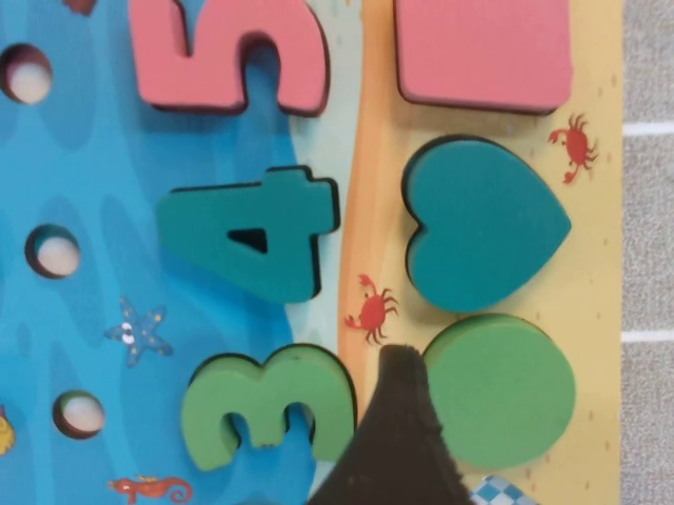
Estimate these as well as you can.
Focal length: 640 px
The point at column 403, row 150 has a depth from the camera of 14 cm.
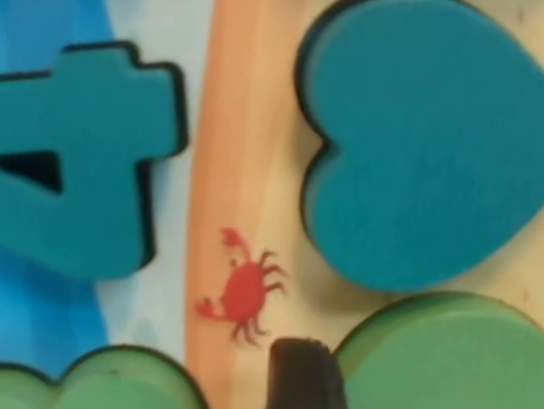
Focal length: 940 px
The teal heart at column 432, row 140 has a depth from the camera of 12 cm.
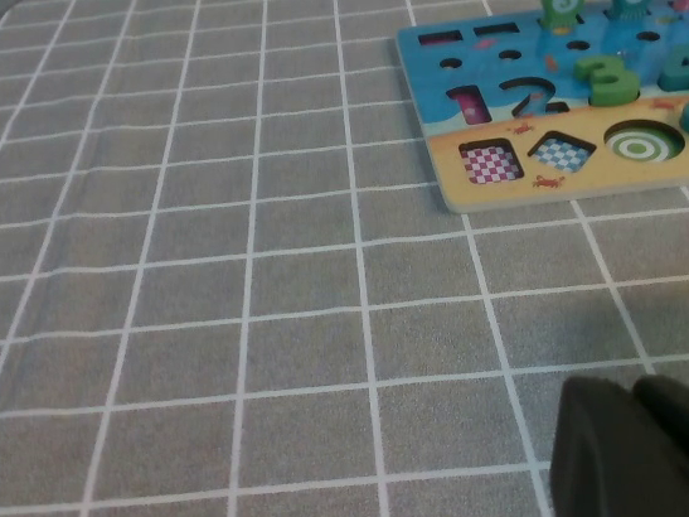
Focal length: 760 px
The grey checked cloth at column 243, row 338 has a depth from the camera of 30 cm.
